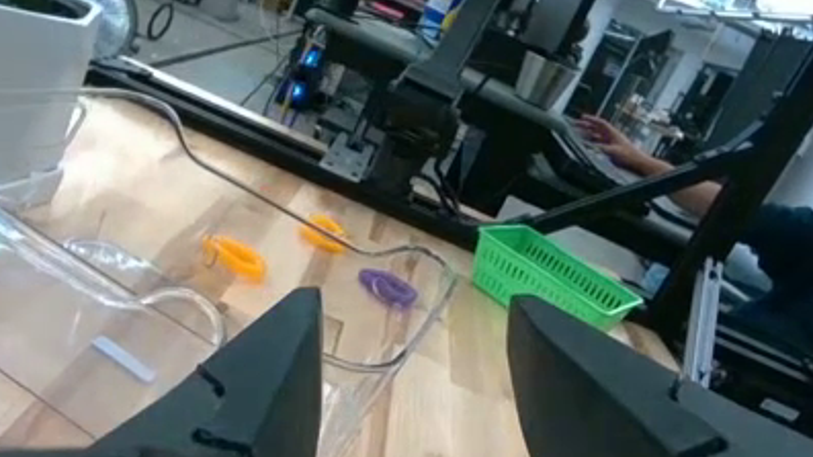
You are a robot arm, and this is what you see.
To push the purple spring keychain seen at (388, 287) away from the orange keychain seen at (228, 251), should I put my hand on the right or left side of the purple spring keychain seen at (388, 287), as seen from the camera?
left
Would a right-to-left scan of this photo reach the orange keychain seen at (228, 251) before the purple spring keychain seen at (388, 287)?
no
